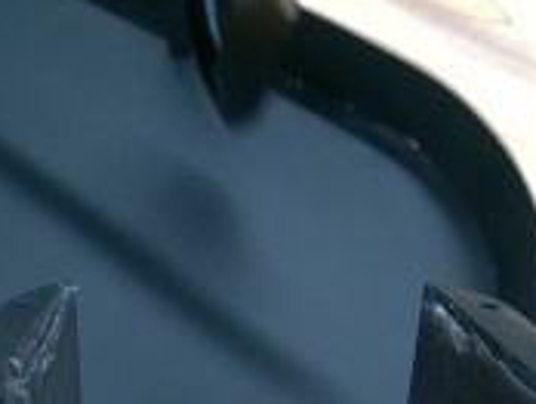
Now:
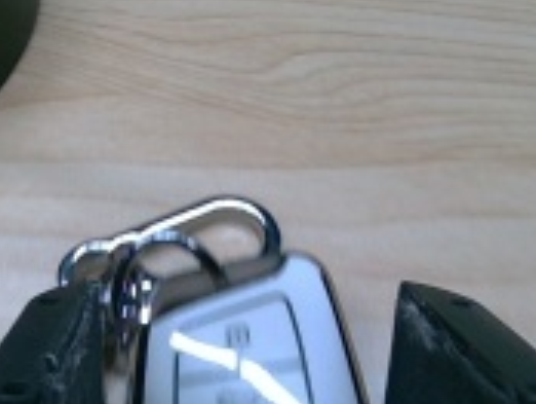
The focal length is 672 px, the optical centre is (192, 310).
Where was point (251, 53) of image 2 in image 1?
out of view
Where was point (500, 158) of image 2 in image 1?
out of view
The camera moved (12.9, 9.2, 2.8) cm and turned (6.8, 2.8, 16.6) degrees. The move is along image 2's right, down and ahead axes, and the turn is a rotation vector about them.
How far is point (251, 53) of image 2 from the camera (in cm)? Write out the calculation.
In image 1: out of view, so can't triangulate
Estimated depth ≈ 17.0 cm
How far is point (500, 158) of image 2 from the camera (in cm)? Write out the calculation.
In image 1: out of view, so can't triangulate
Estimated depth ≈ 14.9 cm
